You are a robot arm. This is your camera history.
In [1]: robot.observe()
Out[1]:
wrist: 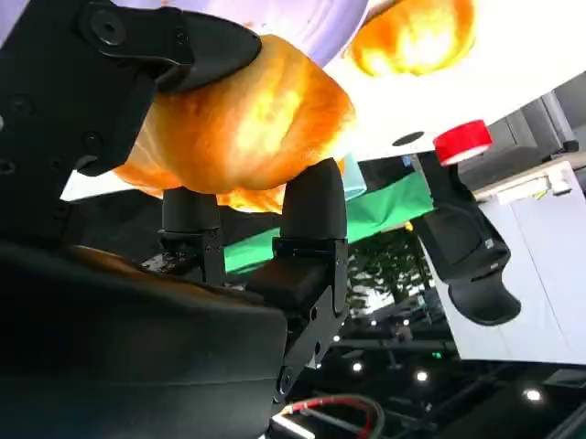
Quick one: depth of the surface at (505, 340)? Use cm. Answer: 220 centimetres
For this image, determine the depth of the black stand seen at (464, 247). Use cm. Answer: 129 centimetres
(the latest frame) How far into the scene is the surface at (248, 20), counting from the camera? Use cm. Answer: 23 centimetres
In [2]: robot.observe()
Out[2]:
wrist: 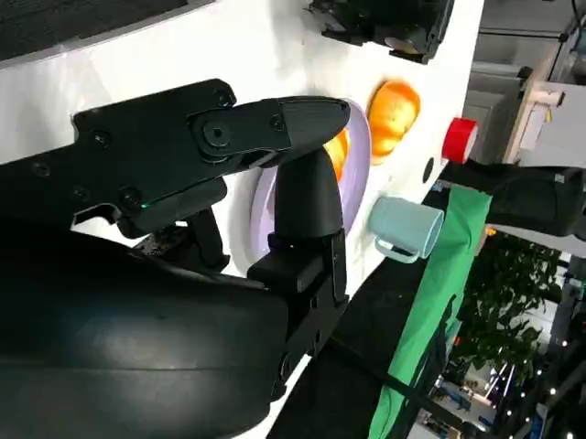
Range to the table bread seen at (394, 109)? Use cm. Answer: 42 centimetres
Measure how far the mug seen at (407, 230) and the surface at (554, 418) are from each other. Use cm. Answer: 594 centimetres
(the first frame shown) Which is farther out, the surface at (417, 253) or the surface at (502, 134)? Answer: the surface at (417, 253)
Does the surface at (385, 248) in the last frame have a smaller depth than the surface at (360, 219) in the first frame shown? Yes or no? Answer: yes
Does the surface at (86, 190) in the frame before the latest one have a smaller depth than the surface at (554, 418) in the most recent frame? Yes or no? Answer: yes
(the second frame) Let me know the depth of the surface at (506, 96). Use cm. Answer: 194 centimetres
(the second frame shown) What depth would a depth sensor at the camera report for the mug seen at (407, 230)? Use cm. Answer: 53 centimetres
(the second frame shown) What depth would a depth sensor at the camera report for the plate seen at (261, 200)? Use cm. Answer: 28 centimetres
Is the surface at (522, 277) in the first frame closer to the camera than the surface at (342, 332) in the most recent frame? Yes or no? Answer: no
